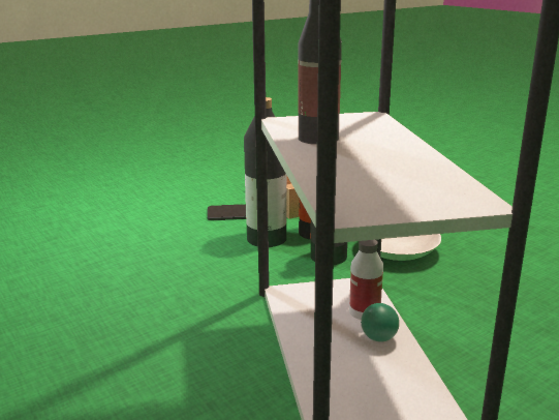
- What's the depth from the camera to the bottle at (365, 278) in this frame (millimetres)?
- roughly 1005 mm
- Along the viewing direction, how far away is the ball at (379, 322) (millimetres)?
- roughly 947 mm
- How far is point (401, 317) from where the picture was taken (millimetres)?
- roughly 1072 mm
